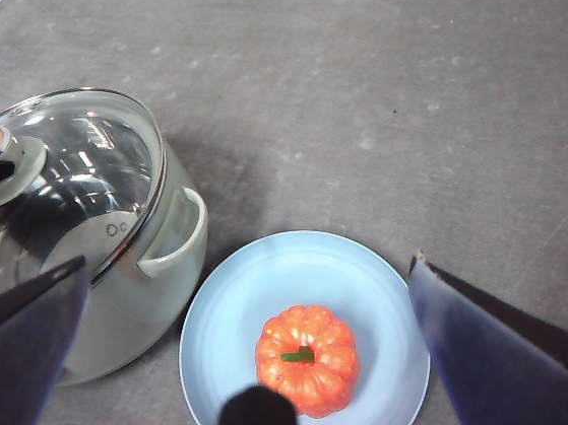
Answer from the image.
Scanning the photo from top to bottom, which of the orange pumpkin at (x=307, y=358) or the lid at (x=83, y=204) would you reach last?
The orange pumpkin.
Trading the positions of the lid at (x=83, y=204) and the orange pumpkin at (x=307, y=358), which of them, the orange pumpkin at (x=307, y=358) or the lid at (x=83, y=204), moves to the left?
The orange pumpkin.
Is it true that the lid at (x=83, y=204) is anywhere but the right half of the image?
Yes.
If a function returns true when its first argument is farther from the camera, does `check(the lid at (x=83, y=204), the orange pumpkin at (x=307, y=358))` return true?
Yes.
